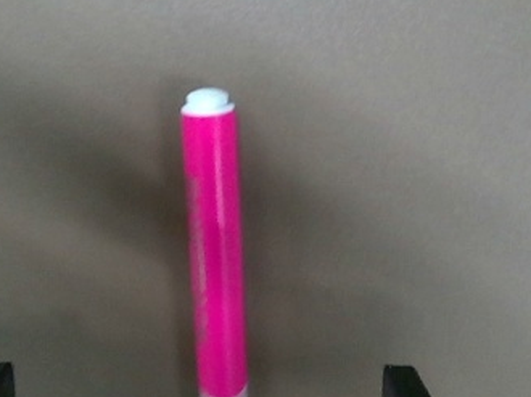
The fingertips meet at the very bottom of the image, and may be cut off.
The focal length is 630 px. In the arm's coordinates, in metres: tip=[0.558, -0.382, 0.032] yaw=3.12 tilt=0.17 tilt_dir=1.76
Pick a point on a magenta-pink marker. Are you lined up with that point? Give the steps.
Magenta-pink marker: at (208, 113)
Spot straight below the gripper: (203, 314)
Error right in the picture: about 0.005 m
Error up in the picture: about 0.065 m
Picture right, in the arm's axes = (cos(yaw), sin(yaw)) = (cos(3.12), sin(3.12)) = (-1.000, 0.022)
Picture up, in the arm's axes = (-sin(yaw), cos(yaw)) = (-0.022, -1.000)
Move = error right * picture right + error up * picture up = 0.005 * (-1.000, 0.022) + 0.065 * (-0.022, -1.000) = (-0.006, -0.065) m
Goal = tip + move = (0.558, -0.382) + (-0.006, -0.065) = (0.552, -0.447) m
Length of the move = sqrt((-0.006)^2 + (-0.065)^2) = 0.065 m
Lined up (within 0.02 m)? 0.065 >= 0.02, so no
